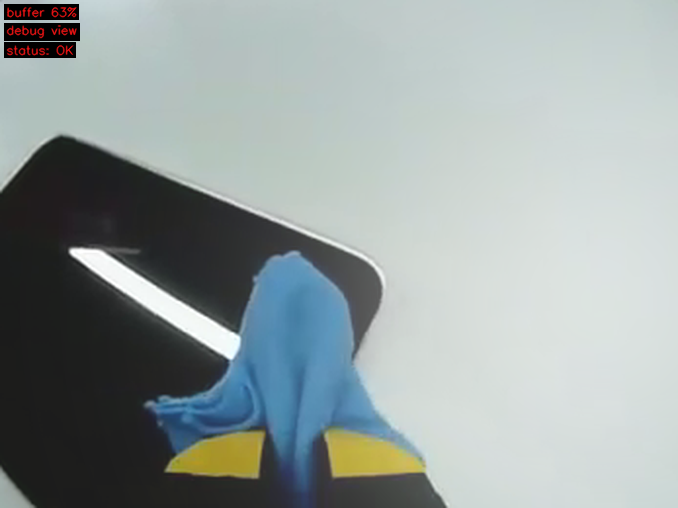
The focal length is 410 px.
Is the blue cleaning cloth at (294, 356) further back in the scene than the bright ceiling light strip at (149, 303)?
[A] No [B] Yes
[A] No
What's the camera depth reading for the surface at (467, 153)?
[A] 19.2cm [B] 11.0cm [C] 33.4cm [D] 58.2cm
[A] 19.2cm
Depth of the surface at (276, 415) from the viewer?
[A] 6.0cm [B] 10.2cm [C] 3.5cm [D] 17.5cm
[B] 10.2cm
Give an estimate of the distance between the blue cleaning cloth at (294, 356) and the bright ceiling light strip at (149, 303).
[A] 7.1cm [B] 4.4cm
[A] 7.1cm
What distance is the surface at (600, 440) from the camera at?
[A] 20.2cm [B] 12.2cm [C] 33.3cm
[B] 12.2cm
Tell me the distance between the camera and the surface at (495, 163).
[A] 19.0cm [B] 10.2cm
[A] 19.0cm
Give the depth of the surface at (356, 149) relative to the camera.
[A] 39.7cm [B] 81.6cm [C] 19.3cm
[C] 19.3cm
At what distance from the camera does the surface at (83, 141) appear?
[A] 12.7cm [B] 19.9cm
[B] 19.9cm
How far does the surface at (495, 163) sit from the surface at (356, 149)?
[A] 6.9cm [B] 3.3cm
[A] 6.9cm
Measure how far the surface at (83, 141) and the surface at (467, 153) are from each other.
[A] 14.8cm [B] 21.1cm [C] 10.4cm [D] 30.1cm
[B] 21.1cm
